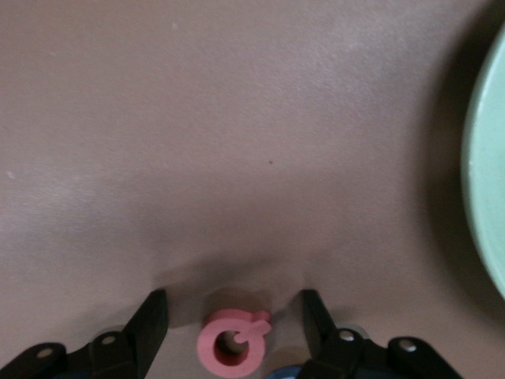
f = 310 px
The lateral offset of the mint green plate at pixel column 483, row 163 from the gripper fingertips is 0.103 m right.
